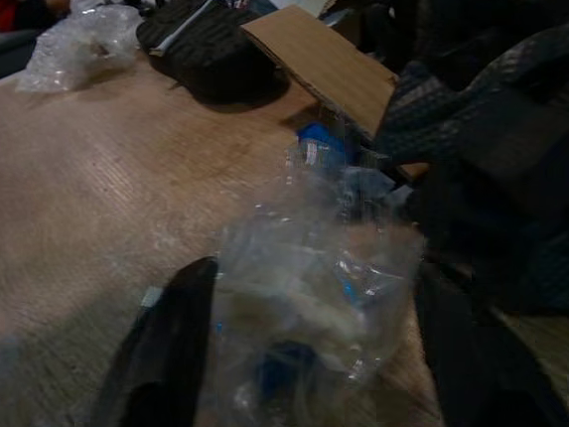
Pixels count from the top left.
Prompt: camera to the spot at (108,223) longer than camera to the spot at (306,281)? (Y/N)
Response: Y

Prompt: Which is nearest the camera out of the spot at (390,155) and the spot at (193,267)?
Response: The spot at (193,267)

Prompt: So how far away from us is the spot at (5,226) in this picture? I need it in centimetres. No need to be exact.
Response: 24 centimeters

Prompt: How much distance lies between the spot at (306,281) and the spot at (390,155), point to point? I need it in centimetres. No need to be exact.
Response: 5 centimeters

Prompt: How far from the camera would you say the spot at (296,69) is? I need it in centimetres. No need to be exact.
Response: 22 centimeters

Prompt: For this image, determine the depth of the spot at (9,394). I need it in centimetres. No need to be exact.
Response: 16 centimeters

Prompt: Calculate the distance from the spot at (5,226) to the spot at (9,394). I need it in centimetres. No need to be exact.
Response: 12 centimeters

